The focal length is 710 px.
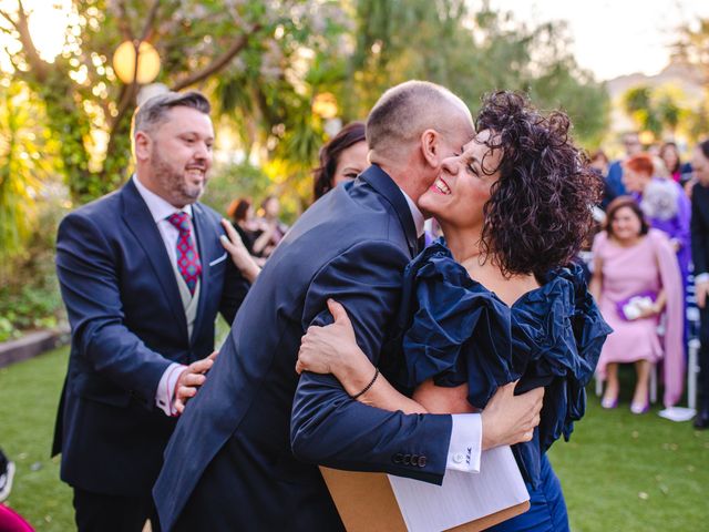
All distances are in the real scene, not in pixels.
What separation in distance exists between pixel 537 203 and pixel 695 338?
19.4 feet

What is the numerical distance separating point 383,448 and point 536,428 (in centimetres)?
58

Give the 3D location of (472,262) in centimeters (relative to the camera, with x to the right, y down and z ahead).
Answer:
(31, -1, 188)

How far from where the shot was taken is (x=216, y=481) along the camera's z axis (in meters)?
1.92

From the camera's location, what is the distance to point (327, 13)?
34.1 ft

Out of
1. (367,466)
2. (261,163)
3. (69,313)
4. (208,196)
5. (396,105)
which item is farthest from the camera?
(261,163)

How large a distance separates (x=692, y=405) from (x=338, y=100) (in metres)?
13.4

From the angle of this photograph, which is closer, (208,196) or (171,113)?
(171,113)

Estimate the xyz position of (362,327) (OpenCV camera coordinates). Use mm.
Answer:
(19, 141, 1637)

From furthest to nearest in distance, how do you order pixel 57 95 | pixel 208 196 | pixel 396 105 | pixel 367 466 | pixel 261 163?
pixel 261 163
pixel 208 196
pixel 57 95
pixel 396 105
pixel 367 466

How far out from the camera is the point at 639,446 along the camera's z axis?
5.50 meters

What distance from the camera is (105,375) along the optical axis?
254 centimetres

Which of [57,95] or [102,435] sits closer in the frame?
[102,435]

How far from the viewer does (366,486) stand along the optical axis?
5.82 ft

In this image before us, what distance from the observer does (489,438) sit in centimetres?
165

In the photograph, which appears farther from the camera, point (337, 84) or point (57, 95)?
point (337, 84)

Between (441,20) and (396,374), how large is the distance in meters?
19.8

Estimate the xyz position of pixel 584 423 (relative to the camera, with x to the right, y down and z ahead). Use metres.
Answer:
(1.99, 1.37, 6.15)

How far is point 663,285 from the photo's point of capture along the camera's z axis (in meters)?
6.53

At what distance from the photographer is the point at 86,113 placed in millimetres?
10477

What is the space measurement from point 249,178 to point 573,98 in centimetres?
1431

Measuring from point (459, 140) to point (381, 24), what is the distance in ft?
60.1

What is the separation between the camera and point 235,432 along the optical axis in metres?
1.88
